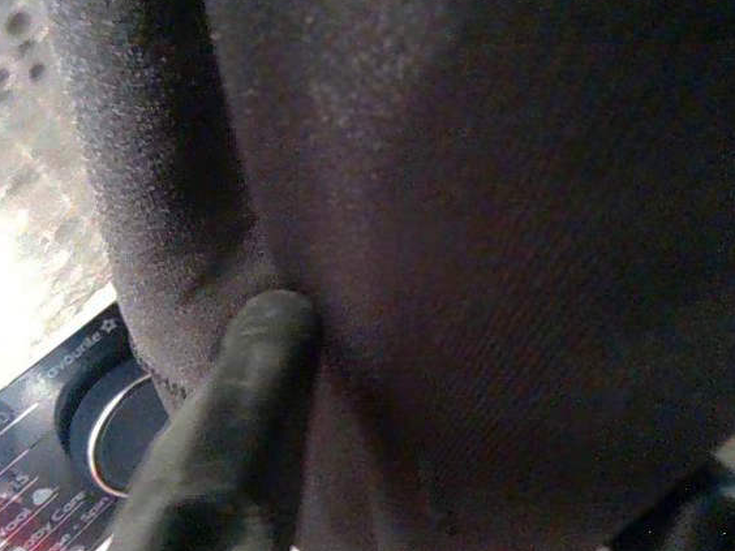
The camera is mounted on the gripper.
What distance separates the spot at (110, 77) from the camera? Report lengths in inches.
About 2.7 inches.
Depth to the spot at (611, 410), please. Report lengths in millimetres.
About 58 millimetres.
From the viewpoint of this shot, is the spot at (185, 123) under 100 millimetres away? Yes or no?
Yes.
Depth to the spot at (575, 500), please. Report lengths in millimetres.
About 66 millimetres.
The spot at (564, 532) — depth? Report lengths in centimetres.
About 7.0 centimetres.
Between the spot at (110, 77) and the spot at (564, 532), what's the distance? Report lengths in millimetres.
About 85 millimetres.
